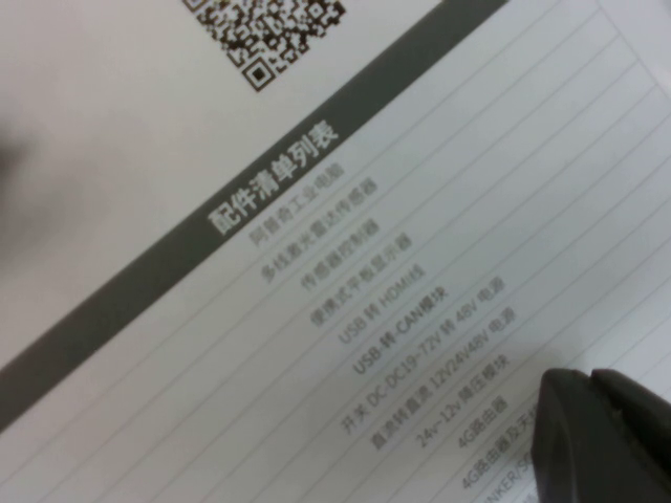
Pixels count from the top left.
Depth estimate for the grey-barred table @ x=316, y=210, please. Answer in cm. roughly 11.7cm
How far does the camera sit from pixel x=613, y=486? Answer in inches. roughly 3.0in
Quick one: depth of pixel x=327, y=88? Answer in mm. roughly 118mm
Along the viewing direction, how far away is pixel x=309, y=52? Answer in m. roughly 0.118m
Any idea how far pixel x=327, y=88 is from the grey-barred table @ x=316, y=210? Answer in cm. roughly 2.3cm
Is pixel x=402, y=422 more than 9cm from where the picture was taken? yes
